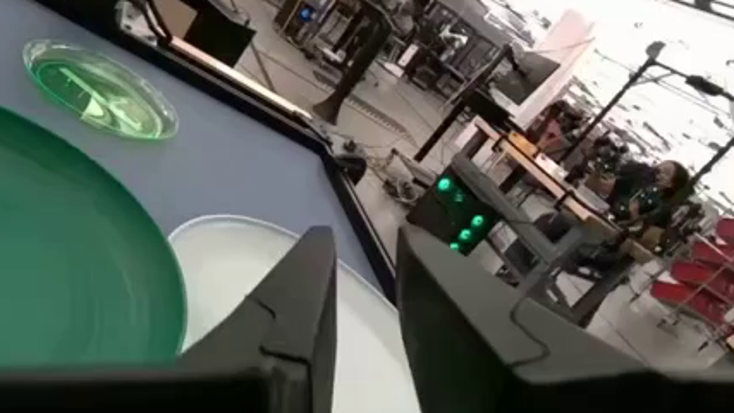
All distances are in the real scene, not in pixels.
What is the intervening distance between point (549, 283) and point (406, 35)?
2.518 meters

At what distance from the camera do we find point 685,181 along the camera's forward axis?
3.716 metres

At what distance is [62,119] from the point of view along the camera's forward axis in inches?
17.13

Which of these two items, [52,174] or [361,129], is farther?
[361,129]

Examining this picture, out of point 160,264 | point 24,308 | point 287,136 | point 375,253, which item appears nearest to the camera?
point 24,308

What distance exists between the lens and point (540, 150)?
4032mm

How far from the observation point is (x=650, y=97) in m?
4.315

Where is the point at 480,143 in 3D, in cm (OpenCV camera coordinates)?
(86.4, -49.3, 444.0)

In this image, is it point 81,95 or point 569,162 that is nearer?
point 81,95

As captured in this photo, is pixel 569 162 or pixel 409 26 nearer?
pixel 569 162

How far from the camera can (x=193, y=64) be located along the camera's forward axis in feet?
2.482

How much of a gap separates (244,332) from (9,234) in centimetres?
29.9

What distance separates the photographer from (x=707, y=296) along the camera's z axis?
4.199 m

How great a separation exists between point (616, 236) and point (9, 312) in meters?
3.739

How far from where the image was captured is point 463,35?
506.1cm

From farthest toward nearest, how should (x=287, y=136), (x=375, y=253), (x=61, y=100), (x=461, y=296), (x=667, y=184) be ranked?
1. (x=667, y=184)
2. (x=287, y=136)
3. (x=375, y=253)
4. (x=61, y=100)
5. (x=461, y=296)

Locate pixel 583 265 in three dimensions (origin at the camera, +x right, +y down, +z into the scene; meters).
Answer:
(1.416, 0.383, 3.905)

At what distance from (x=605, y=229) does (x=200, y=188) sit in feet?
11.246

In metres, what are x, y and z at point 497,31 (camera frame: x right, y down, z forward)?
(1.157, -1.569, 5.072)

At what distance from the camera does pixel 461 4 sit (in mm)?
5023

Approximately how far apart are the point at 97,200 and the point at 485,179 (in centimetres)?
379.7

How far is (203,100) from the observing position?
0.702 meters

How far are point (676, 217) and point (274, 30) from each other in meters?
3.409
